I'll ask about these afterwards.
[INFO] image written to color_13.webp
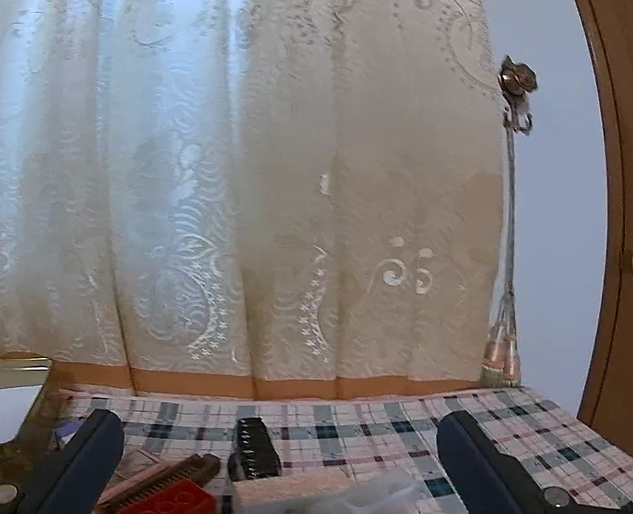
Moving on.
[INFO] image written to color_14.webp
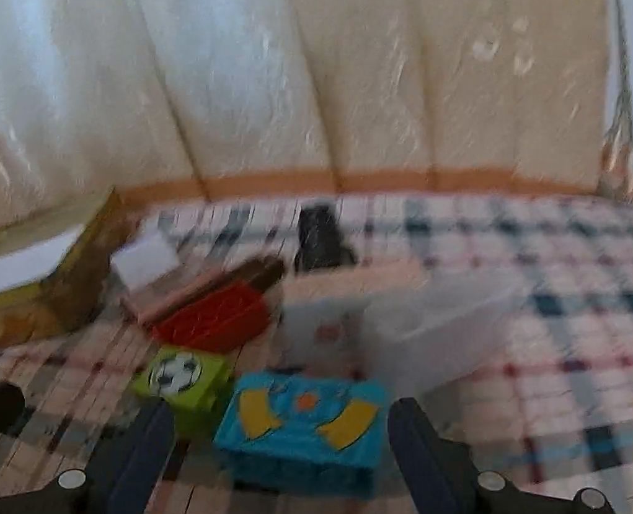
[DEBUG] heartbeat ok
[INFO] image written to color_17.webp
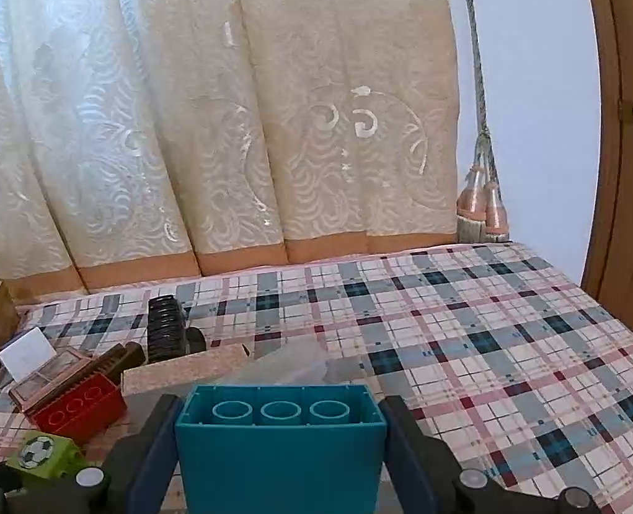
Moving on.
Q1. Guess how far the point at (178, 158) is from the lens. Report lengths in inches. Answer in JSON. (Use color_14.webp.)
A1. {"answer_in": 15.3}

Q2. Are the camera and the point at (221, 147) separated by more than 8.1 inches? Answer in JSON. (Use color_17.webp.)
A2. {"answer": true}

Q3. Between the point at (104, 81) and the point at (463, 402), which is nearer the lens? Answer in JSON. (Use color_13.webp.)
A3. {"answer": "point at (104, 81)"}

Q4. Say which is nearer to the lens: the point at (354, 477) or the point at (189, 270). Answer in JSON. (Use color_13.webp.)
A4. {"answer": "point at (354, 477)"}

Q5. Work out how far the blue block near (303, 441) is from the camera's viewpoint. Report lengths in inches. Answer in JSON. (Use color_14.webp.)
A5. {"answer_in": 4.9}

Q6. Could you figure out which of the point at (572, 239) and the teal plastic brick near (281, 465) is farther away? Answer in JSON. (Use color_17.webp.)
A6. {"answer": "point at (572, 239)"}

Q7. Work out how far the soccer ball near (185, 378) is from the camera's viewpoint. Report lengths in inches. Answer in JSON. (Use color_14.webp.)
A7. {"answer_in": 6.2}

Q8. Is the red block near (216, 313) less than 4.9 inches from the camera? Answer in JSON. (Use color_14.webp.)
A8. {"answer": false}

